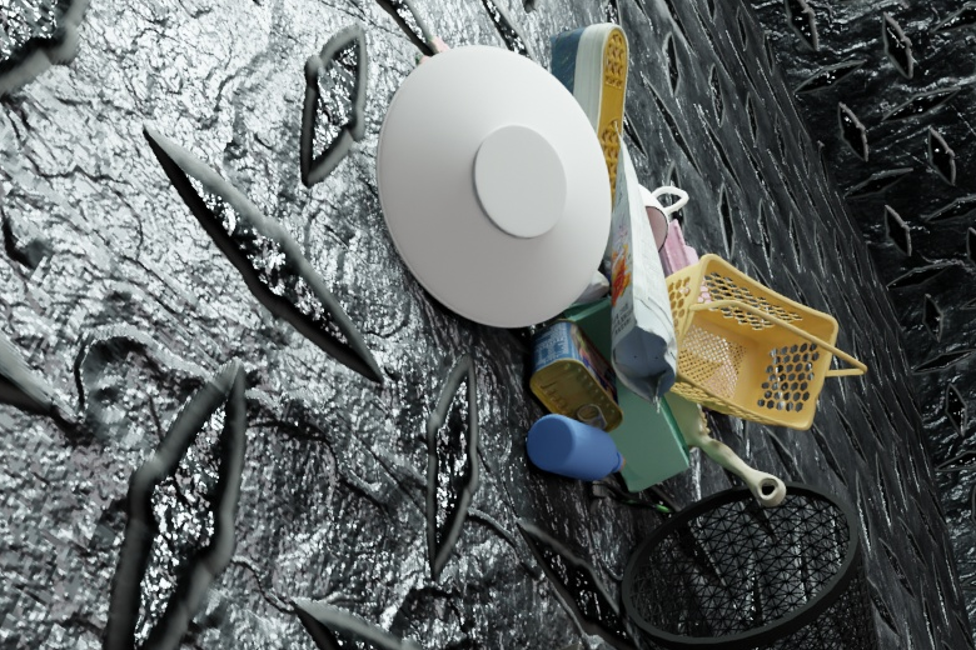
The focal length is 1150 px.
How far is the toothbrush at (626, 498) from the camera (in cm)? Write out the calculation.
Edges: (589, 488), (673, 507)
Real size across the view ≈ 8.3 cm
Size in the image = √((673 - 589)² + (507 - 488)²) = 86 px
Distance = focal length × real size / size in the image = 1150 × 8.3 / 86 = 111.0 cm
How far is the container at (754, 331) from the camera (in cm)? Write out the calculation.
Edges: (670, 274), (861, 375)
Real size across the view ≈ 21.3 cm
Size in the image = √((861 - 670)² + (375 - 274)²) = 216 px
Distance = focal length × real size / size in the image = 1150 × 21.3 / 216 = 113.4 cm
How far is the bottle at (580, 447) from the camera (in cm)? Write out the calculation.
Edges: (526, 436), (623, 462)
Real size across the view ≈ 8.8 cm
Size in the image = √((623 - 526)² + (462 - 436)²) = 100 px
Distance = focal length × real size / size in the image = 1150 × 8.8 / 100 = 101.2 cm
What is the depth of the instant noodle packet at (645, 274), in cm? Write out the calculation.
Edges: (625, 150), (634, 393)
Real size across the view ≈ 23.0 cm
Size in the image = √((634 - 625)² + (393 - 150)²) = 243 px
Distance = focal length × real size / size in the image = 1150 × 23.0 / 243 = 108.8 cm
